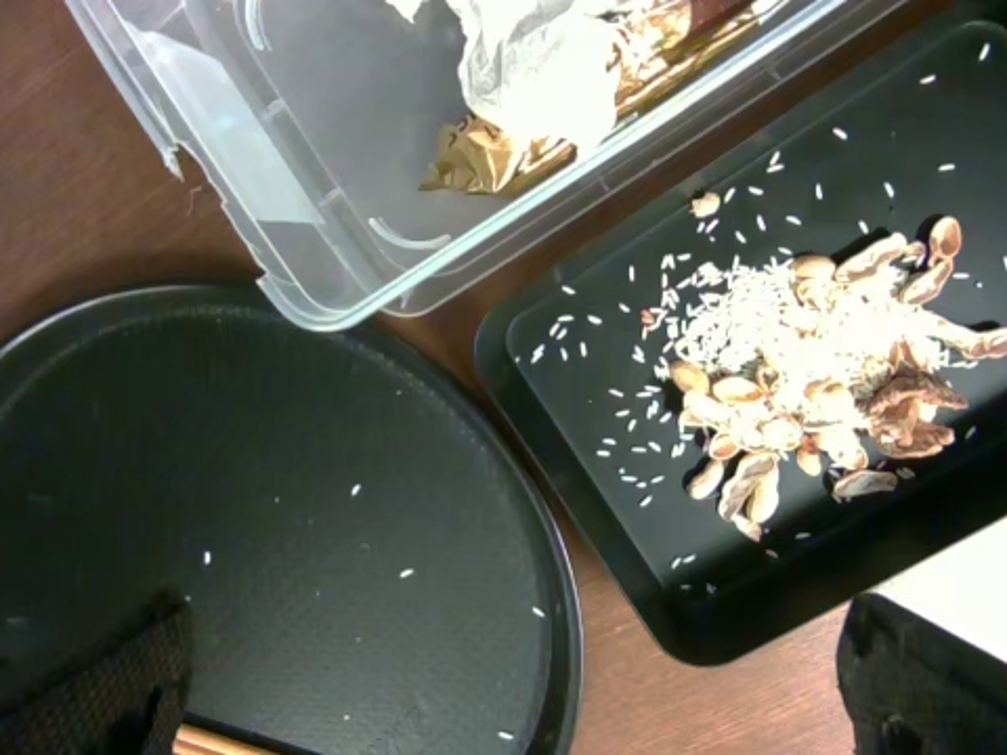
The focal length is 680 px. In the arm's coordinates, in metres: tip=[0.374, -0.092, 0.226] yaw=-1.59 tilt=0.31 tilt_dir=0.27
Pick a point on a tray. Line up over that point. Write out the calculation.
Tray: at (972, 118)
Spot straight below the gripper: (558, 385)
Error right in the image ≈ 0.175 m
Error up in the image ≈ 0.119 m
Image right, in the arm's axes = (cos(yaw), sin(yaw)) = (cos(-1.59), sin(-1.59)) = (-0.019, -1.000)
Image up, in the arm's axes = (-sin(yaw), cos(yaw)) = (1.000, -0.019)
Move = error right × image right + error up × image up = 0.175 × (-0.019, -1.000) + 0.119 × (1.000, -0.019) = (0.116, -0.177) m
Goal = tip + move = (0.374, -0.092) + (0.116, -0.177) = (0.490, -0.269) m
Distance to move = √(0.116² + (-0.177)²) = 0.212 m
Lined up before the move (within 0.02 m)? 0.212 ≥ 0.02, so no
